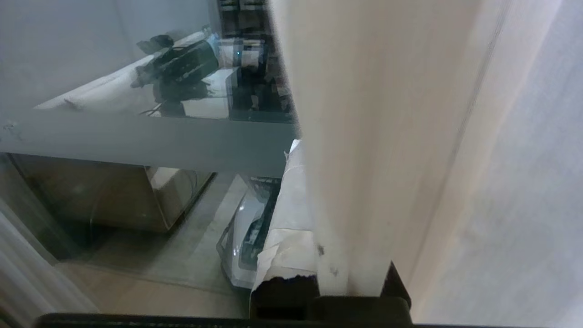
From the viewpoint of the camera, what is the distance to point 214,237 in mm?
1807

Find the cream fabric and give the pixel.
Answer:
[364,136]
